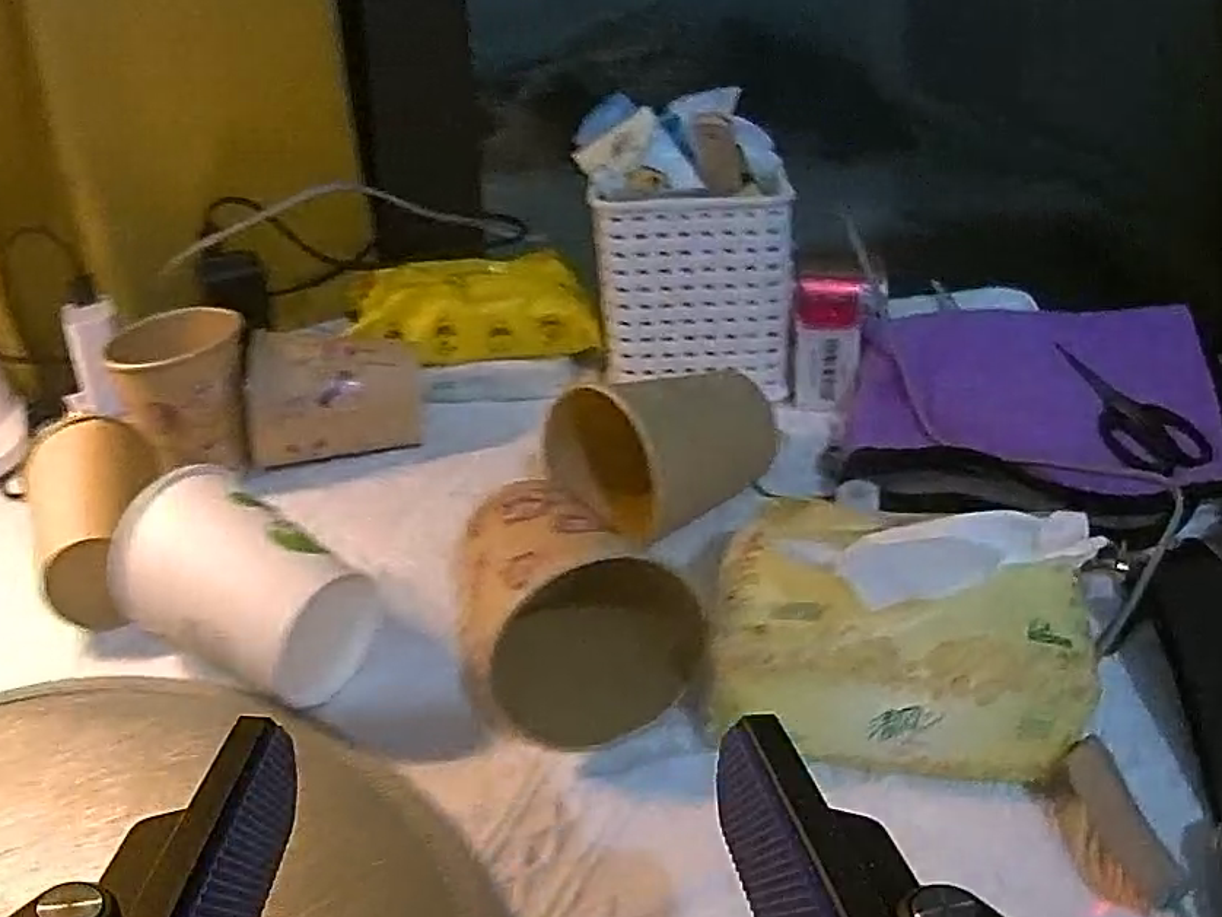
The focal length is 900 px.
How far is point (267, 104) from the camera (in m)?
0.456
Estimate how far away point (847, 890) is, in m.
0.078
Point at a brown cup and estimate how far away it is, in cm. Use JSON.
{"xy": [578, 637], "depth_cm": 28.8}
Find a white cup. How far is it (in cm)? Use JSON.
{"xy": [213, 564], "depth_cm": 29.9}
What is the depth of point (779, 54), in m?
0.549
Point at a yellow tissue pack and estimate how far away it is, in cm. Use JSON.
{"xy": [974, 684], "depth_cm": 23.3}
